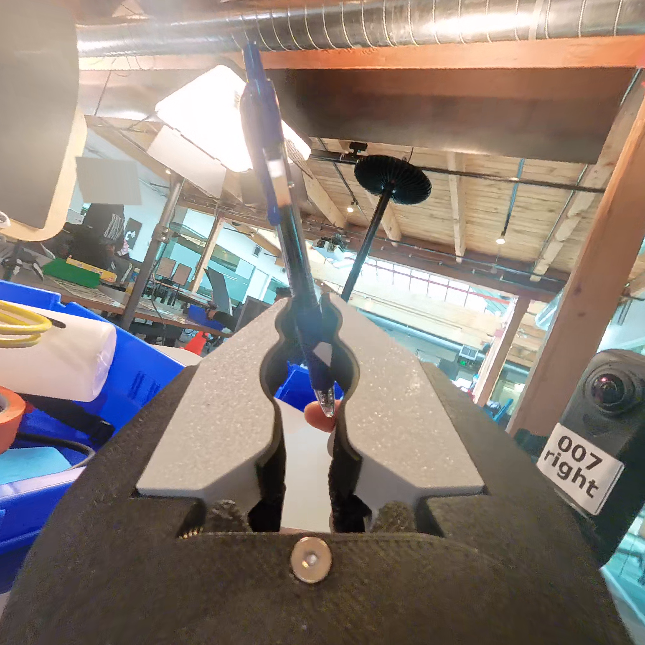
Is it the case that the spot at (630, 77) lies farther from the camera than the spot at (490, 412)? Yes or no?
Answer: No.
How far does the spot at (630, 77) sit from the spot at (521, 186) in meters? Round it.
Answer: 2.4
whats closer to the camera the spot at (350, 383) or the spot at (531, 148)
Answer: spot at (350, 383)
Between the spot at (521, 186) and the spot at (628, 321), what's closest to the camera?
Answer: spot at (521, 186)
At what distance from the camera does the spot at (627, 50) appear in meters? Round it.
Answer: 1.7
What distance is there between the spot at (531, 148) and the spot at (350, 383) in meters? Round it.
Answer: 2.5
